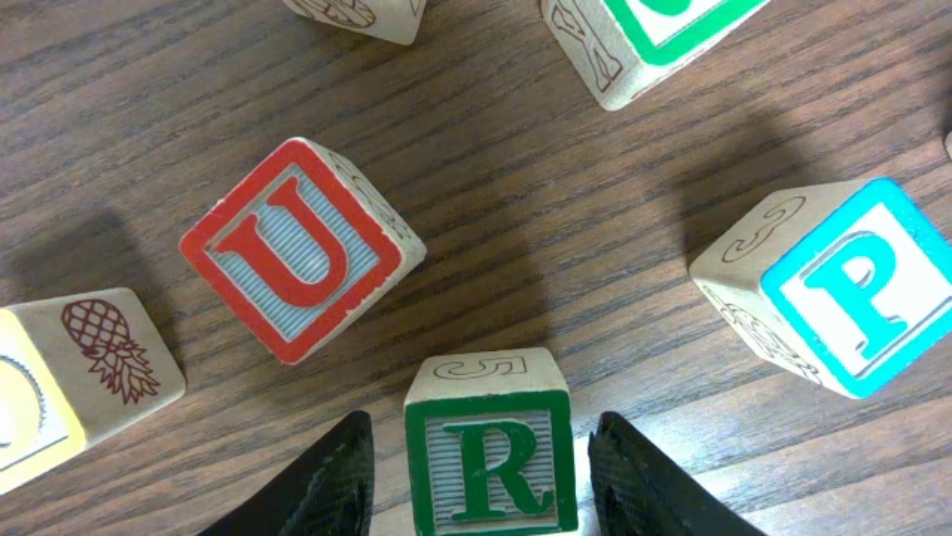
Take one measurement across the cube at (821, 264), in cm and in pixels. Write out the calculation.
Physical size ≈ 4.1 cm
Opposite edges: (765, 198), (908, 364)
Size in the image = √((908 − 765)² + (364 − 198)²) = 219 px
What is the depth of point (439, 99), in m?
0.110
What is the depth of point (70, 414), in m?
0.086
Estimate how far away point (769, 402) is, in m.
0.115
